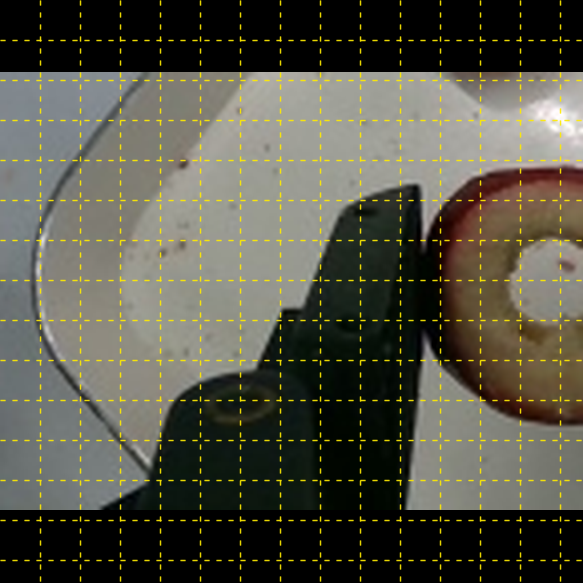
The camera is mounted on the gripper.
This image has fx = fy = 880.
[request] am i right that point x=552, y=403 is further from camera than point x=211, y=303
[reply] no
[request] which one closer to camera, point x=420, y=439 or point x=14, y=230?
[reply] point x=420, y=439
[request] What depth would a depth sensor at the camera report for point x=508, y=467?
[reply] 6.0 inches
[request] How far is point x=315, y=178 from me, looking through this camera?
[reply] 7.1 inches
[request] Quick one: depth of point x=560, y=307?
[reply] 5.9 inches
